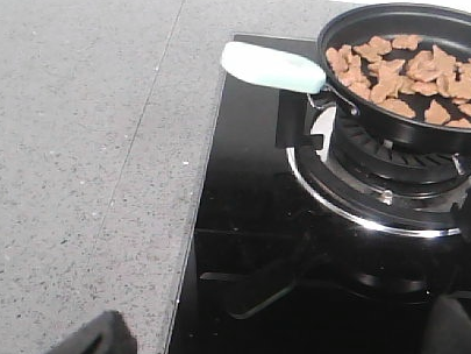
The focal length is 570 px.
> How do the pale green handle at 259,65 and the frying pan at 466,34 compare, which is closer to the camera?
the pale green handle
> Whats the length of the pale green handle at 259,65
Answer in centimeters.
6.1 centimetres
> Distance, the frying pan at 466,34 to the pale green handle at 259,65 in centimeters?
20.8 centimetres
